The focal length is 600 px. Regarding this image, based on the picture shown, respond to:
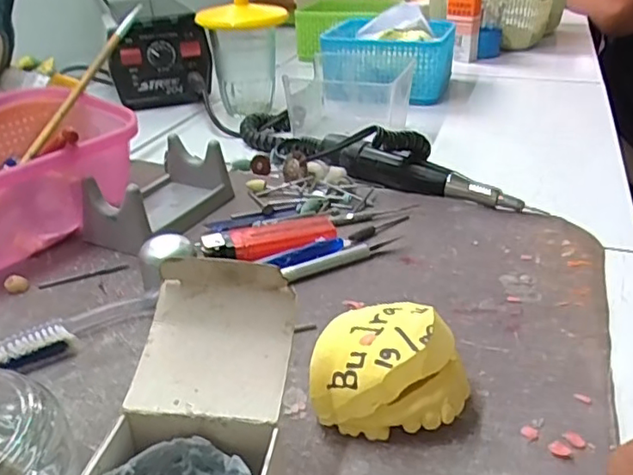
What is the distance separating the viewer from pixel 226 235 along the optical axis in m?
0.35

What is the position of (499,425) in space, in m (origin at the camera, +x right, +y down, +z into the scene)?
(0.072, 0.074, 0.235)

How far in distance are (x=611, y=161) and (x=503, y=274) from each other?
0.72 meters

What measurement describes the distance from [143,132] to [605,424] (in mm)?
528

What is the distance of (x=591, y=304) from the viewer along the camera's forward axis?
0.993 ft

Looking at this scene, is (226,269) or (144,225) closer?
(226,269)

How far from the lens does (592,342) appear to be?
278mm

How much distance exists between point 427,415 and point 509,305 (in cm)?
10.4

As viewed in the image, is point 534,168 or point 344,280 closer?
point 344,280

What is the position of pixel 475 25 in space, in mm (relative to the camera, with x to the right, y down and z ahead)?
(197, -263, 743)

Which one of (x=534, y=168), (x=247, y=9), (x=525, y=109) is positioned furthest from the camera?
(x=534, y=168)

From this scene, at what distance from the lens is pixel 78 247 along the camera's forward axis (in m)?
0.37

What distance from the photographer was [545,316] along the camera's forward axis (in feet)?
0.98

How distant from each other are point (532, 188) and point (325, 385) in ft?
2.74

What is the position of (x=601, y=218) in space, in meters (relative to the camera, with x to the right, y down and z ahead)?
(0.515, -0.035, 1.081)

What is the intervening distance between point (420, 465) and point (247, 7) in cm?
45.7

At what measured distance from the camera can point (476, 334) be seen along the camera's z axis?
0.28 metres

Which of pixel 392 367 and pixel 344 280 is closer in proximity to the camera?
pixel 392 367

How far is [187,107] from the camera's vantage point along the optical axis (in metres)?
0.62

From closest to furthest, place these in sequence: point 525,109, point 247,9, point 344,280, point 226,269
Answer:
point 226,269 < point 344,280 < point 247,9 < point 525,109

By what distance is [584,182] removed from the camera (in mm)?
979

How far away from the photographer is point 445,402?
0.743 feet

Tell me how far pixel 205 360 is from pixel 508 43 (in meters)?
0.75
